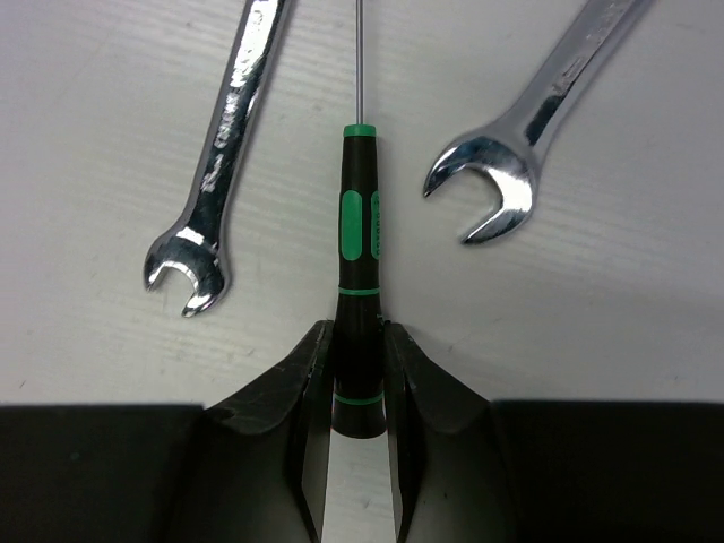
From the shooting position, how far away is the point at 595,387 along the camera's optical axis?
0.489 ft

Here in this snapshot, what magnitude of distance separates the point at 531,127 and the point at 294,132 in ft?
0.241

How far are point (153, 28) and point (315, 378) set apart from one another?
0.409 feet

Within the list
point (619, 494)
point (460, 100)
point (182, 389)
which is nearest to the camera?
point (619, 494)

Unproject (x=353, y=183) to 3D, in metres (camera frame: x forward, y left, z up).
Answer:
(0.132, 0.001, 0.025)

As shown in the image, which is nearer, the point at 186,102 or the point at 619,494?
the point at 619,494

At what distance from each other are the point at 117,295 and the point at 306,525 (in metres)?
0.120

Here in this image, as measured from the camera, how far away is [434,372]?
9.6 centimetres

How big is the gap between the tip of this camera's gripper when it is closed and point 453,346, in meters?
0.033

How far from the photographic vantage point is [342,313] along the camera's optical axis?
0.138m

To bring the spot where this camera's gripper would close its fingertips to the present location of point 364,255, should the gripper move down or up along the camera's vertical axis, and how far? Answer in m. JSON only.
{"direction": "up", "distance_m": 0.025}

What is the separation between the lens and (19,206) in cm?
15.6

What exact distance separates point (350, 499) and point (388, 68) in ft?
0.495

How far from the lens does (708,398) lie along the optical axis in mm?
146

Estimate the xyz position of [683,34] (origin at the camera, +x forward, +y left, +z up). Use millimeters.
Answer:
(128, -95, 69)

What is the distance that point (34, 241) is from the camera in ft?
0.518

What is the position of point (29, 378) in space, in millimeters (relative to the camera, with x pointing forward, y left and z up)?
(168, 125, -41)

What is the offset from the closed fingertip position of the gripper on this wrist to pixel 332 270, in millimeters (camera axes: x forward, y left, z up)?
(1, 9, 20)

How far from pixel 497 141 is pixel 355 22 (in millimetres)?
57

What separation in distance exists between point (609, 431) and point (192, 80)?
15.1cm

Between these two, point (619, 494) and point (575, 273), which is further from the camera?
point (575, 273)

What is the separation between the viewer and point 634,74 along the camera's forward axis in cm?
13.1

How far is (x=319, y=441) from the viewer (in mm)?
88

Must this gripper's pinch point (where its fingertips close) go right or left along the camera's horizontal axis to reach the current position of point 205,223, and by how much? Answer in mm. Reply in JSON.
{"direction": "left", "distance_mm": 51}

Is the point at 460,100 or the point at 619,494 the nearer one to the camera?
the point at 619,494

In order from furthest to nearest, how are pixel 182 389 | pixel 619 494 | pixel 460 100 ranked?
pixel 182 389 → pixel 460 100 → pixel 619 494

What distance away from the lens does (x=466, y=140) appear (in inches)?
5.40
